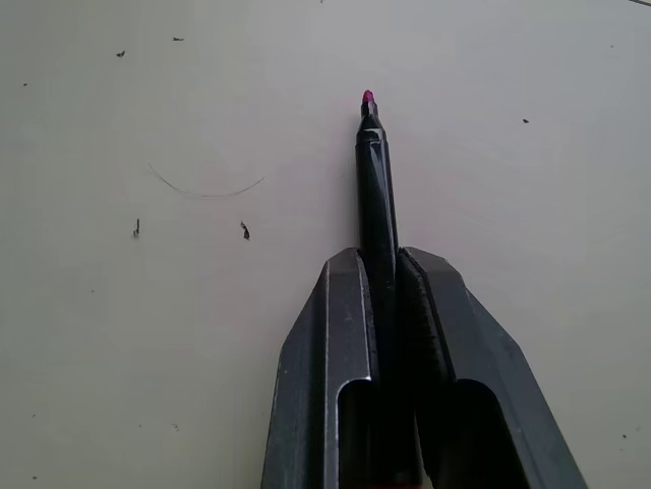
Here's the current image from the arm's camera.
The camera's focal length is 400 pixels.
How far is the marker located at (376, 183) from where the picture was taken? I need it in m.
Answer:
Estimated at 0.101 m.
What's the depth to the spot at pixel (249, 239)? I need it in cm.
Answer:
Its depth is about 11.2 cm.
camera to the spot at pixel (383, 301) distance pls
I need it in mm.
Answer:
The camera is 90 mm from the spot at pixel (383, 301).
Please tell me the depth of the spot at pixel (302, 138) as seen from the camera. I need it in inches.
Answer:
I'd say 4.8 in.
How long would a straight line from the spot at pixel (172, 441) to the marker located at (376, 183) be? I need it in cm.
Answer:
~7.7 cm
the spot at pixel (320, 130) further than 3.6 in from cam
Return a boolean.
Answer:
true
